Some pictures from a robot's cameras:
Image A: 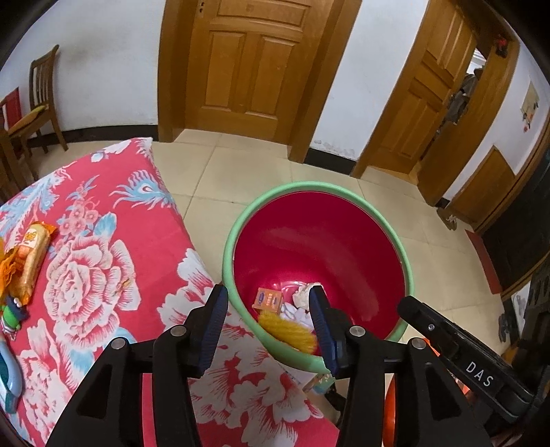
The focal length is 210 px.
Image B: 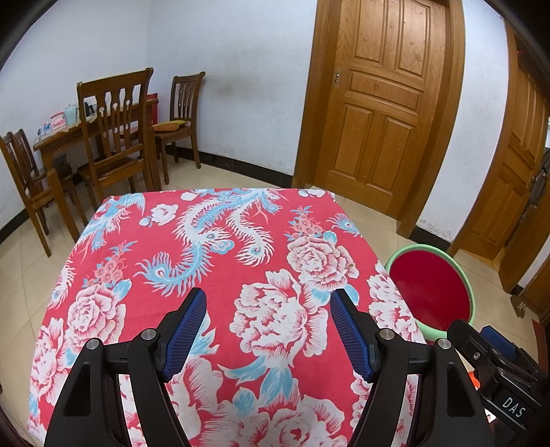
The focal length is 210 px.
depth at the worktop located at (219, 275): 11.4 inches.
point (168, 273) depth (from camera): 10.9 inches.
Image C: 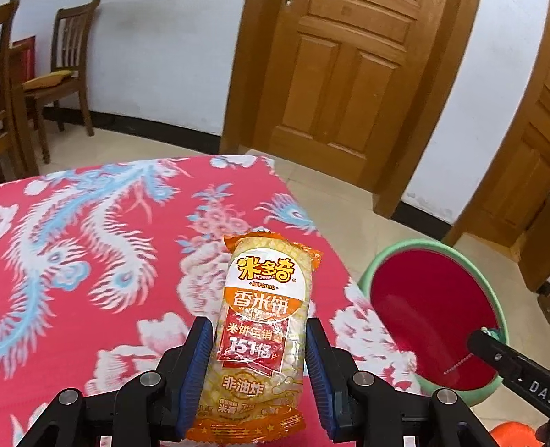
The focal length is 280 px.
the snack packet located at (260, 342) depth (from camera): 4.1 inches.
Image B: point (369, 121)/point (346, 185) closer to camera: Point (369, 121).
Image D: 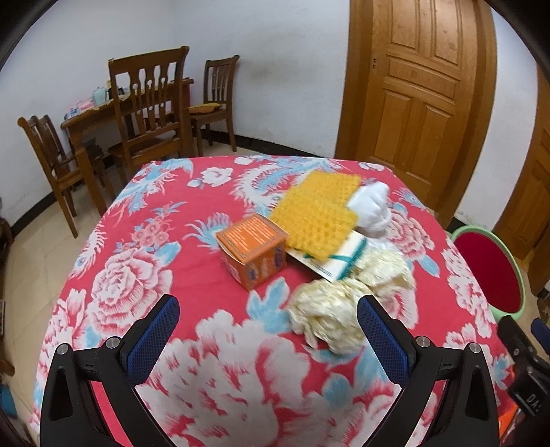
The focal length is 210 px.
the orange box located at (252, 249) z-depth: 6.9 inches.
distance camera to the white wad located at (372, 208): 8.2 inches.
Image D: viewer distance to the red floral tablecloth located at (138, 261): 8.4 inches.
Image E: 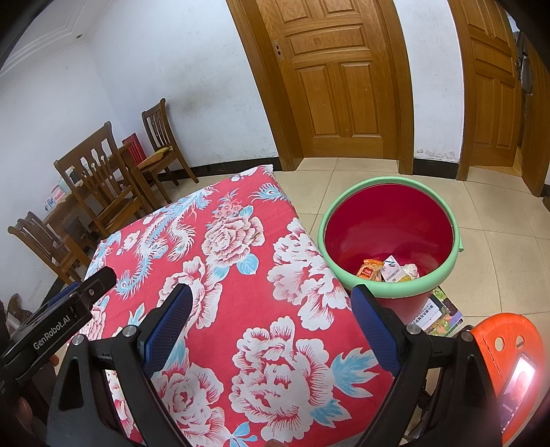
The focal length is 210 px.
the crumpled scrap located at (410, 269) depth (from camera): 16.4 inches.
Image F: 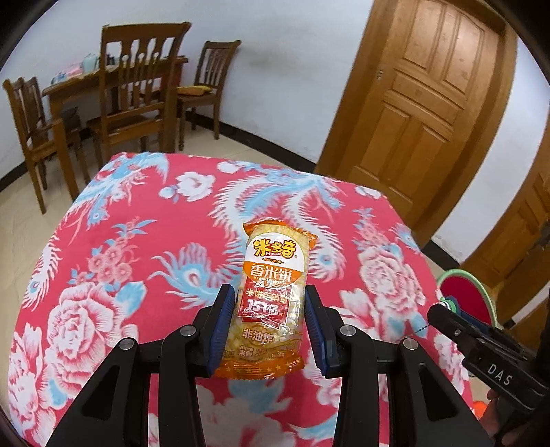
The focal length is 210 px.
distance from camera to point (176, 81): 35.0 inches.
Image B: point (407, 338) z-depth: 8.8 inches.
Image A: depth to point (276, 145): 55.7 inches.
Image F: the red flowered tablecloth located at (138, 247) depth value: 7.8 inches.
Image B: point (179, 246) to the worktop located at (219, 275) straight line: 3.7 inches.
